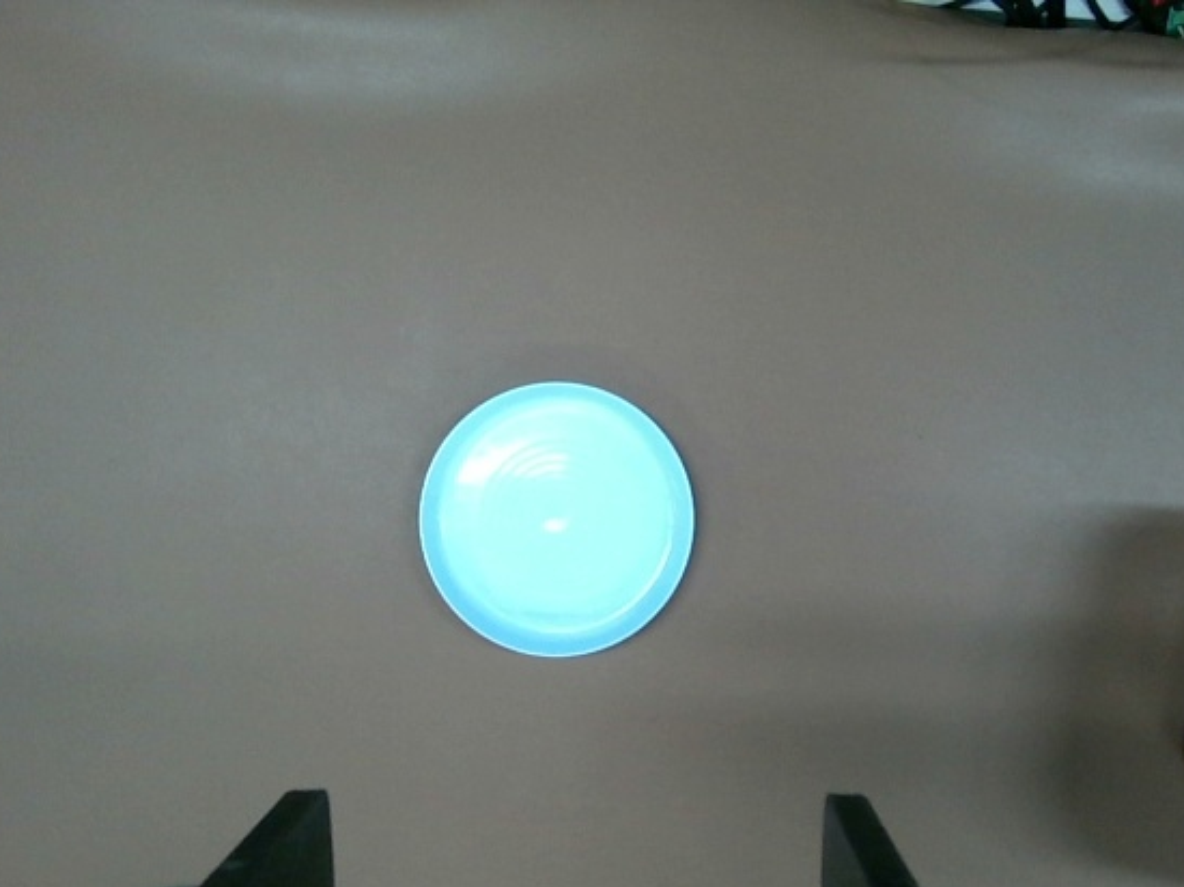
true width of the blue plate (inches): 7
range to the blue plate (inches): 23
